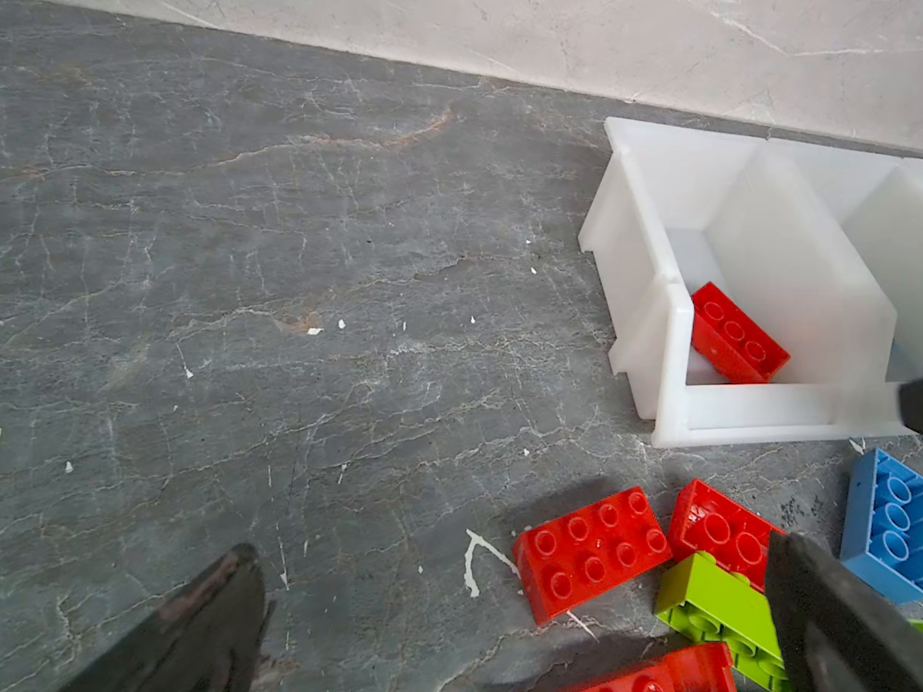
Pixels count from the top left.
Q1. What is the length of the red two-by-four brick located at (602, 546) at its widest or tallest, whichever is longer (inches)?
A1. It's about 2.6 inches long.

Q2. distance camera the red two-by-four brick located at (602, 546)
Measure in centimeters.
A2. Approximately 22.5 centimeters.

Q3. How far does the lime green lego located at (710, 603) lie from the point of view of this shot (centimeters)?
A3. Roughly 20.7 centimeters.

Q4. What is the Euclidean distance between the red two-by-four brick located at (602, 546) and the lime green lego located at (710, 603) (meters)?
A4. Best guess: 0.046 meters.

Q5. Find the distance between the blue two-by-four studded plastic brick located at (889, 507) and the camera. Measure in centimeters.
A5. It's 27.2 centimeters away.

